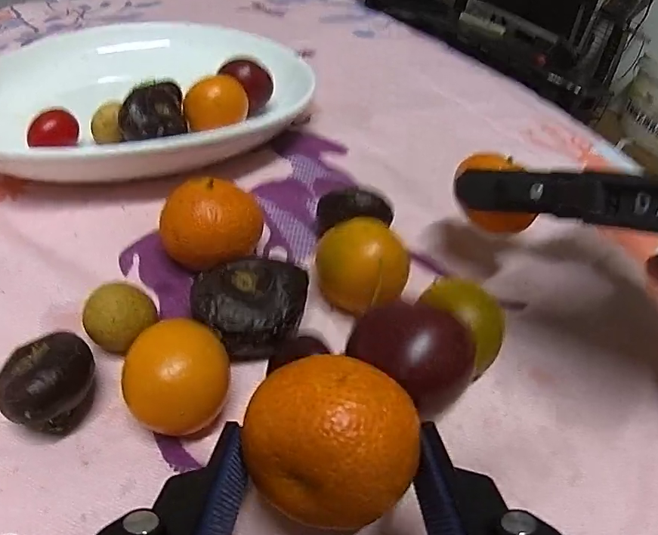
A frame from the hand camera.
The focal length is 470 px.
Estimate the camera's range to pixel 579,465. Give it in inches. 6
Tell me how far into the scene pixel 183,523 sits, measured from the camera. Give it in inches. 3
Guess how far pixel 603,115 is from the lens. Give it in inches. 47
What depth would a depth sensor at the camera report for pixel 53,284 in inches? 7
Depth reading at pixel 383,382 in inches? 4
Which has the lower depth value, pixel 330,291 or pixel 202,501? pixel 202,501
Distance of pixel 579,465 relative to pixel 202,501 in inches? 6
